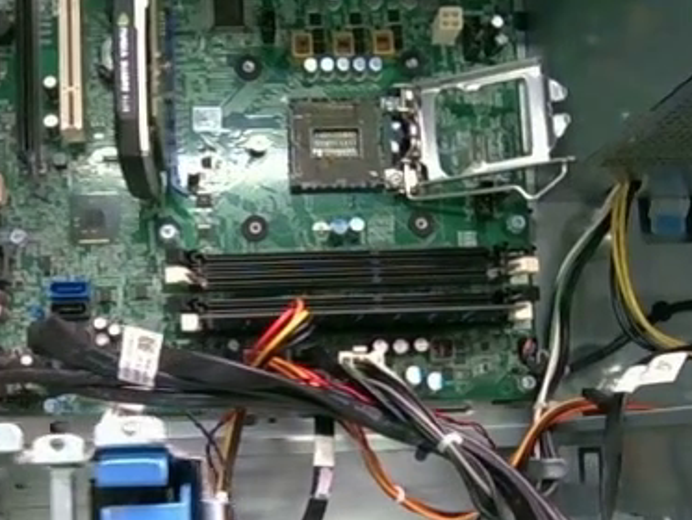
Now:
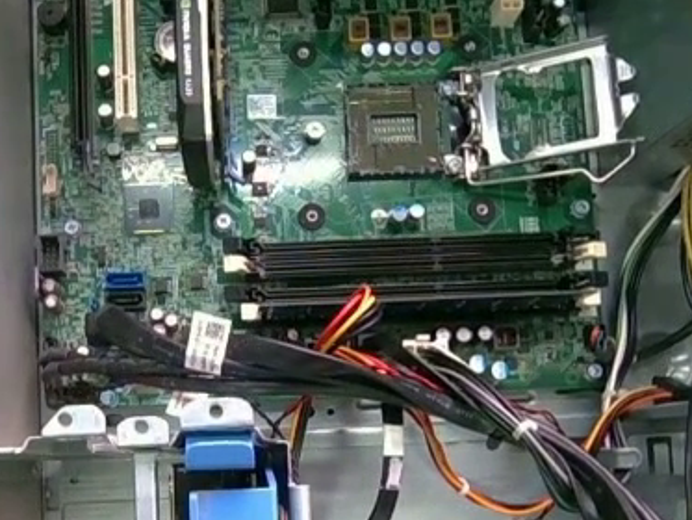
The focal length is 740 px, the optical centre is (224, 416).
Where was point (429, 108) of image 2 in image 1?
[371, 123]
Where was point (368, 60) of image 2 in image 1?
[312, 75]
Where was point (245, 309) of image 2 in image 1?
[186, 319]
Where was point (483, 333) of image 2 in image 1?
[419, 345]
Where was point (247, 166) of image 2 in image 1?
[192, 177]
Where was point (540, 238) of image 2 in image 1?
[476, 252]
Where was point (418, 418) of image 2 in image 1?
[350, 429]
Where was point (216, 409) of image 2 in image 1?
[130, 427]
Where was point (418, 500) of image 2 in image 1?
[358, 505]
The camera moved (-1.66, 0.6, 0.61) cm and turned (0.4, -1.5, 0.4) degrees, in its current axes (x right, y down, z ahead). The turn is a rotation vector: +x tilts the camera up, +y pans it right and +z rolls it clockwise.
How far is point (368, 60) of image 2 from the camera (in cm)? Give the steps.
Same point in image 1: (312, 75)
Lens distortion: small
Without the rotation = (312, 75) rotated by (-0.4, 1.5, -0.4) degrees = (329, 79)
Shift in x = 329 − 368 = -39 px
Pixels from centre = 329 − 224 = 105 px
Depth = (focal length × move right − pixels from centre × move ahead) / shift = (740 × (-1.66) − 105 × 0.61) / (-39) = (-1228.4 − 64.05) / (-39) = -1292.45 / (-39) = 33.1 cm
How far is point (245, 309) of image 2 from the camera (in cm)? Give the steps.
Same point in image 1: (186, 319)
Lens distortion: small
Without the rotation = (186, 319) rotated by (-0.4, 1.5, -0.4) degrees = (205, 325)
Shift in x = 205 − 245 = -40 px
Pixels from centre = 205 − 224 = -19 px
Depth = (focal length × move right − pixels from centre × move ahead) / shift = (740 × (-1.66) − (-19) × 0.61) / (-40) = (-1228.4 − (-11.59)) / (-40) = -1216.81 / (-40) = 30.4 cm
